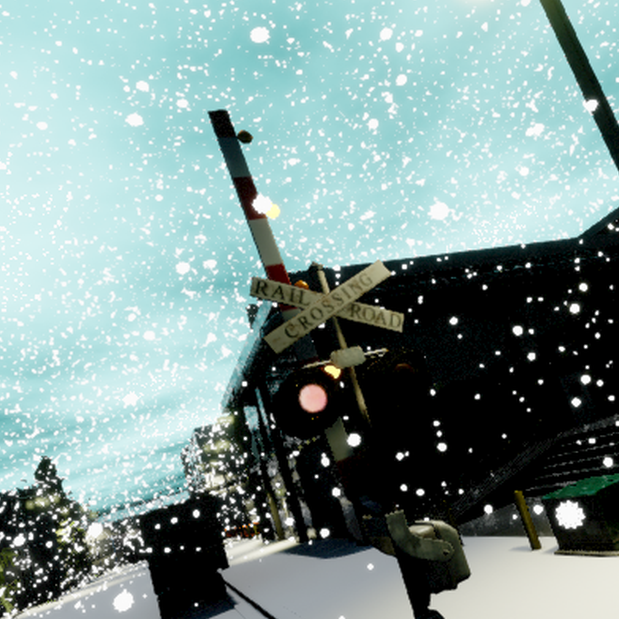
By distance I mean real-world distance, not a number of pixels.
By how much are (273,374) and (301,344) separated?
21525 mm

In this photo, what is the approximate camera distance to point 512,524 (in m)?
12.5

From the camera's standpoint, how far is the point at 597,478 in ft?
27.6

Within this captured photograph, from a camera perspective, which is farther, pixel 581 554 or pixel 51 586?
pixel 51 586

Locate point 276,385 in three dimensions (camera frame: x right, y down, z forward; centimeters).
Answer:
(-158, 423, 2718)

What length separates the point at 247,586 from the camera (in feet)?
56.1

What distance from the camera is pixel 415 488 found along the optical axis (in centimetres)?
1900

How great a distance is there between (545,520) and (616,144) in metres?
9.35

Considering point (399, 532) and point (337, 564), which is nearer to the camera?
point (399, 532)

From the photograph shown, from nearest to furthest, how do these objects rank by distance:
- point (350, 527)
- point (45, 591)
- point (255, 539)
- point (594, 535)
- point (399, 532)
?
point (399, 532), point (594, 535), point (350, 527), point (255, 539), point (45, 591)

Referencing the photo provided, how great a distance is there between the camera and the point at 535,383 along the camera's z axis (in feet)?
71.4

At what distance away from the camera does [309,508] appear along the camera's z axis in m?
24.9

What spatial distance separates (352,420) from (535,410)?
30.5ft

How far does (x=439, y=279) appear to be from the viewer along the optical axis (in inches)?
852

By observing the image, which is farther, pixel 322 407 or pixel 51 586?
pixel 51 586

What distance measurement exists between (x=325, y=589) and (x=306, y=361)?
9.01 meters

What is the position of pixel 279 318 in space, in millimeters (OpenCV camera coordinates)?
(-991, 508, 19633)

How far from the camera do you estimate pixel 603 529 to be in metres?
7.33

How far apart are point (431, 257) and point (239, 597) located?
50.8 ft

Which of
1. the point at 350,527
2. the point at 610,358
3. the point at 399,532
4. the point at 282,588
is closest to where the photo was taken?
the point at 399,532

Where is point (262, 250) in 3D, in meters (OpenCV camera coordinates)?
(-0.53, -0.68, 6.57)

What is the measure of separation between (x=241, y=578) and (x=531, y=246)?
20.1 metres

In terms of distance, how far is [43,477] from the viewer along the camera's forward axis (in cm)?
7343
